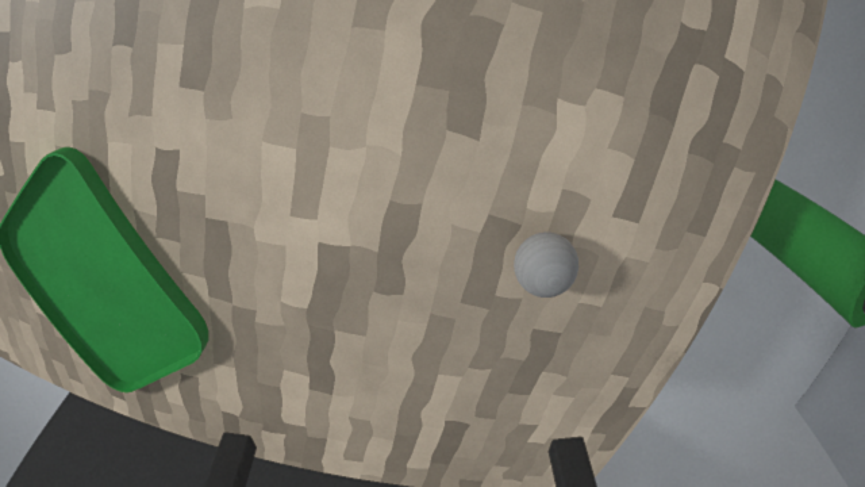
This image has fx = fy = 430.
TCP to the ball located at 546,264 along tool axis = 0.122 meters
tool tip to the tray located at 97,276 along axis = 0.155 meters
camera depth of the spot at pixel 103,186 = 0.247 meters
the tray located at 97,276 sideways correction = left: 0.262 meters
